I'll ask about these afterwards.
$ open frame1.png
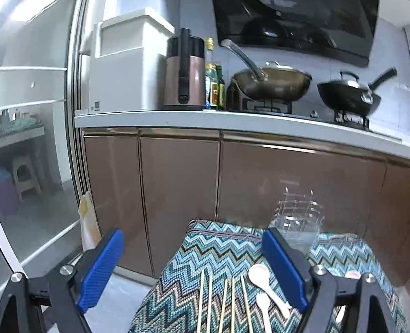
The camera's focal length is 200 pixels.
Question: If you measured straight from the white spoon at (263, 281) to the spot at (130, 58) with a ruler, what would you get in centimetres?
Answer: 72.2 cm

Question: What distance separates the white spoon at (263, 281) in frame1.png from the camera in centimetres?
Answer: 36.9 cm

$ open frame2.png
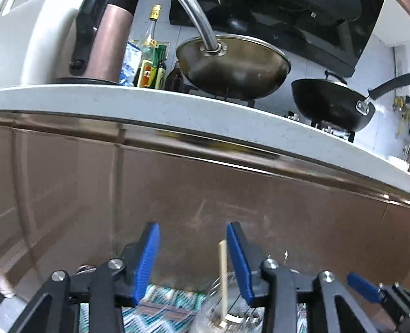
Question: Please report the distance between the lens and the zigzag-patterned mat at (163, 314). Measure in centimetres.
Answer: 26.1 cm

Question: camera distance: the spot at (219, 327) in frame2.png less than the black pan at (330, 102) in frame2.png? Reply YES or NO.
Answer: YES

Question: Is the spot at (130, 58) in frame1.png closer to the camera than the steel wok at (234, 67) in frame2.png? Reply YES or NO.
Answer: NO

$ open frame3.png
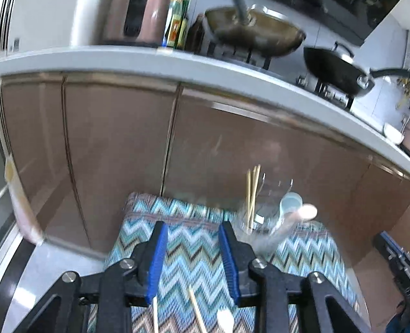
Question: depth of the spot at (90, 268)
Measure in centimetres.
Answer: 66.8 cm

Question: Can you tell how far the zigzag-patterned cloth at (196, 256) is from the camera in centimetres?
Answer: 37.6 cm

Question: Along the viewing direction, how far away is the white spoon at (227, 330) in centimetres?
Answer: 25.3 cm

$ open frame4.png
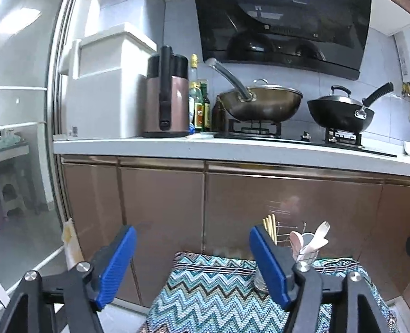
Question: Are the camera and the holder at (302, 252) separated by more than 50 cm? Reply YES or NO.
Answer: NO

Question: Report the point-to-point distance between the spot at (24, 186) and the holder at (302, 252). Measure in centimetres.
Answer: 105.9 cm

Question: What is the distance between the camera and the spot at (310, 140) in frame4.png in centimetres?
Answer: 59.3 cm

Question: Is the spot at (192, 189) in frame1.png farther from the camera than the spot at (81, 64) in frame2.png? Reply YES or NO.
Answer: YES

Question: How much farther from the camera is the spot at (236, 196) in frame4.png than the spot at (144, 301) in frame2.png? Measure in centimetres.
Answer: 23.2 cm

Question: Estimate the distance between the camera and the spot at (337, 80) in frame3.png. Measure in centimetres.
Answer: 53.3 cm

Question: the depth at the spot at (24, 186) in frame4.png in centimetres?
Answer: 60.1 cm

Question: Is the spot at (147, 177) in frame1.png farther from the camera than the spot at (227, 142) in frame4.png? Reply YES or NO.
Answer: YES

